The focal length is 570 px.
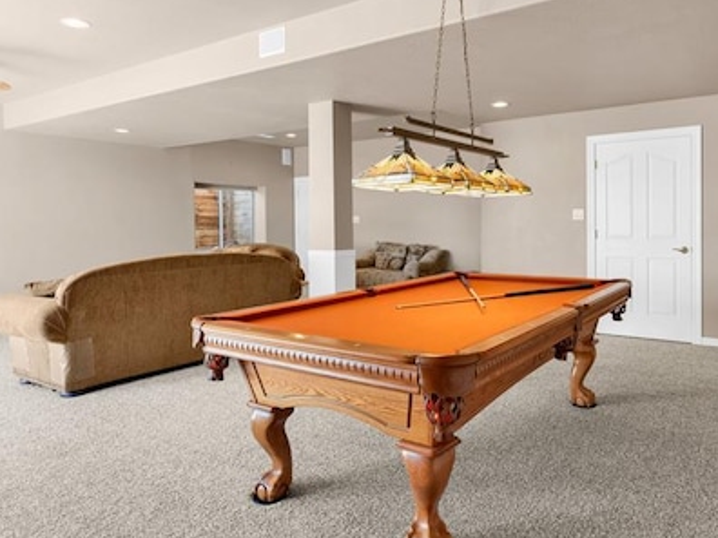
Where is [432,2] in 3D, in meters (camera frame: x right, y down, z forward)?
(0.42, -1.53, 3.12)

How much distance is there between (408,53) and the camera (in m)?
3.63

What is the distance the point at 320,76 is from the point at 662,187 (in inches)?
132

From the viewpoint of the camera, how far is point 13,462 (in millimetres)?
2931

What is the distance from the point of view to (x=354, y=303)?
2958 mm

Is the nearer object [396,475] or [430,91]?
[396,475]

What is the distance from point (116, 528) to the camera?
7.44ft

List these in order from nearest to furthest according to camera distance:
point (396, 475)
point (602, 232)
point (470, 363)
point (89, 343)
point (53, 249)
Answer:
point (470, 363), point (396, 475), point (89, 343), point (602, 232), point (53, 249)

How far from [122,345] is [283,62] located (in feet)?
7.50

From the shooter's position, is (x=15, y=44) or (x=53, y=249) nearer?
(x=15, y=44)

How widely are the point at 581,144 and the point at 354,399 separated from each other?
15.1 feet

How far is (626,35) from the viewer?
127 inches

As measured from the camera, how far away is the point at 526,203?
604 cm

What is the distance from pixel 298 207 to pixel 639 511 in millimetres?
8196

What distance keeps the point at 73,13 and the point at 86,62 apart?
132cm

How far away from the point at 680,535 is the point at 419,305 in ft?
4.73

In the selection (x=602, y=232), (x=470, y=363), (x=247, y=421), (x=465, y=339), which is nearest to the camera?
(x=470, y=363)

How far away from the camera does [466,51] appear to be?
3597 mm

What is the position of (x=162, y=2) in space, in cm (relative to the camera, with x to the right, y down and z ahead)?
(-123, -168, 357)

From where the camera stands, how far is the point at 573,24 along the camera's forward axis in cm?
304

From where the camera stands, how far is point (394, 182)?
2748 millimetres

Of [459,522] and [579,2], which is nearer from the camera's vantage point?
[459,522]

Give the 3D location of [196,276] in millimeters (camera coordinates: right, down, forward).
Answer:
(-1231, 43, 4499)
